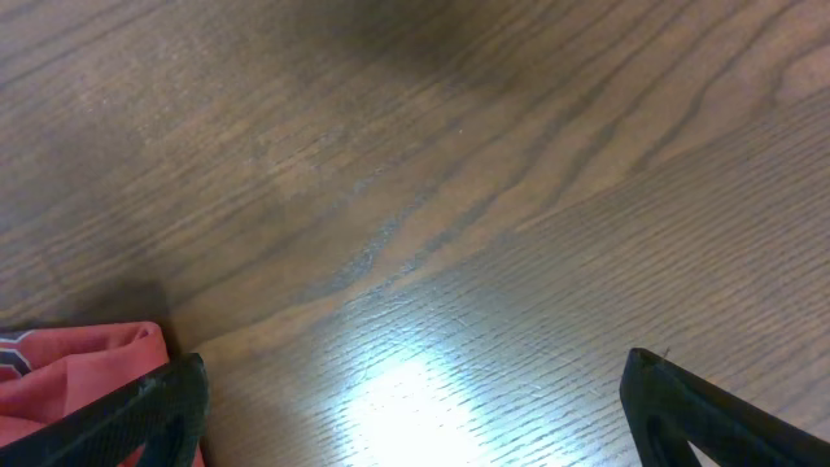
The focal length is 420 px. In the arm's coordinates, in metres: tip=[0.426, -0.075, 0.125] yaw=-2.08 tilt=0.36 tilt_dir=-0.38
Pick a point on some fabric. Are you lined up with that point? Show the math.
Fabric: at (65, 365)
Spot straight below the gripper: (424, 279)
Error right in the image ≈ -0.197 m
Error up in the image ≈ -0.048 m
Image right, in the arm's axes = (cos(yaw), sin(yaw)) = (cos(-2.08), sin(-2.08)) = (-0.487, -0.873)
Image up, in the arm's axes = (-sin(yaw), cos(yaw)) = (0.873, -0.487)
Move = error right × image right + error up × image up = -0.197 × (-0.487, -0.873) + (-0.048) × (0.873, -0.487) = (0.054, 0.195) m
New position = tip + move = (0.426, -0.075) + (0.054, 0.195) = (0.480, 0.120) m
Length of the move = √(0.054² + 0.195²) = 0.202 m
Lined up (within 0.02 m)? 0.202 ≥ 0.02, so no
